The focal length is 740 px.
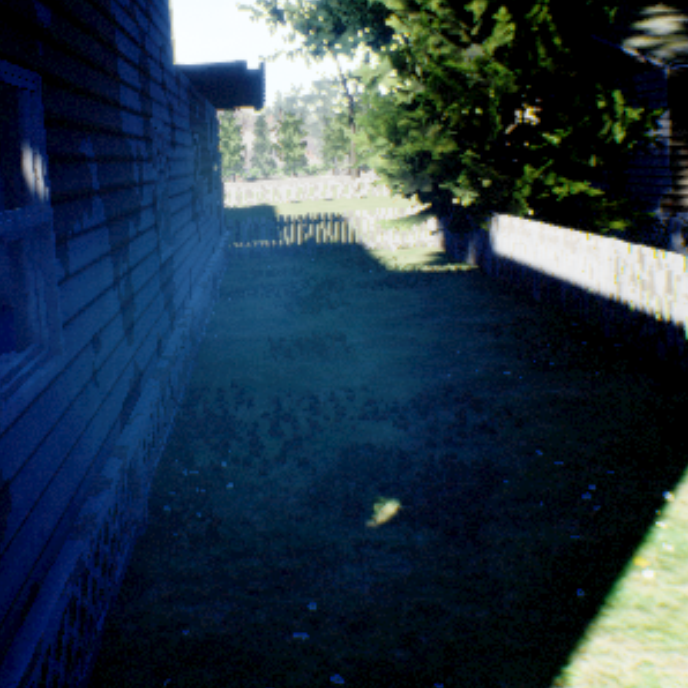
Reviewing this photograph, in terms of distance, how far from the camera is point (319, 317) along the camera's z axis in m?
14.1

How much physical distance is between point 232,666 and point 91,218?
2.91 meters

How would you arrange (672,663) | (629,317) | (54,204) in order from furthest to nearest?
(629,317) → (672,663) → (54,204)

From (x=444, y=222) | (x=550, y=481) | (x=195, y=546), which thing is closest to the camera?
(x=195, y=546)

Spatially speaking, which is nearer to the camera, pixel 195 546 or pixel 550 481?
pixel 195 546

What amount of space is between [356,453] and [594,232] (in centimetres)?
1156

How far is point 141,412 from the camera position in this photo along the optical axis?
5.92m

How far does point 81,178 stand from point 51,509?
2.03 meters

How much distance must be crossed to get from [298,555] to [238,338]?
7.10 m

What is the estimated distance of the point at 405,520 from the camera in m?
6.56

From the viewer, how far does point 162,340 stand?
25.3 ft

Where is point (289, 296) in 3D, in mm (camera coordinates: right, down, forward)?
(-1249, -1083, 16264)

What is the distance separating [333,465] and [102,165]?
3860 millimetres

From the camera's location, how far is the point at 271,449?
8.05 metres

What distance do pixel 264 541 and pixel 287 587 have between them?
671 mm

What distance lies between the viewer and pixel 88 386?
4564mm

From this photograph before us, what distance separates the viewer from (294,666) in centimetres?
485

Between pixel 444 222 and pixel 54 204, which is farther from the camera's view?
pixel 444 222

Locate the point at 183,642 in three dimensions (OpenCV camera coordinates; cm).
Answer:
(-106, 186, 503)

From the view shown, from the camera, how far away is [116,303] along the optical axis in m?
5.46

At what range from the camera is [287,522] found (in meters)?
6.53

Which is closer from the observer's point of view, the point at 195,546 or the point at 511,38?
the point at 195,546

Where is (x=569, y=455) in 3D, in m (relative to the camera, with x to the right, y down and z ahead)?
(2.07, 0.99, 7.76)
